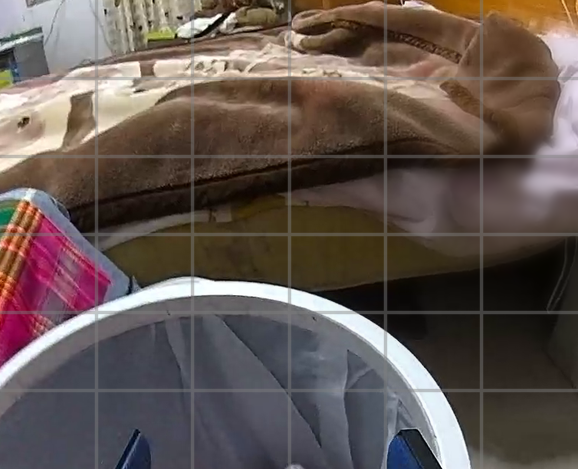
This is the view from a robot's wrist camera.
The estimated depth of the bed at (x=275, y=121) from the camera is 63.7 centimetres.
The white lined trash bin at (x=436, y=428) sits 16.6 centimetres from the camera.
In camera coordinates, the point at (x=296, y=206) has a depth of 63.6 centimetres.
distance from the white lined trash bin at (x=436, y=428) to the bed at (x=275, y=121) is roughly 52.9 centimetres
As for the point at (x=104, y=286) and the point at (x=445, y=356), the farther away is the point at (x=445, y=356).
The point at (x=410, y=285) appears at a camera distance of 104.4 centimetres.
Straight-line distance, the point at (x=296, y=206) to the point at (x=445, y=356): 45.4 centimetres.
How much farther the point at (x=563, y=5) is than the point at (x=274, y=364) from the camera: 75.8 centimetres.
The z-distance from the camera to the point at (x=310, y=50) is 135.0 centimetres.
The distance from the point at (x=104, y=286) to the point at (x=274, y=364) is 28.5 centimetres.
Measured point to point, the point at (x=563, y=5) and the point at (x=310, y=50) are 75.3 centimetres apart.
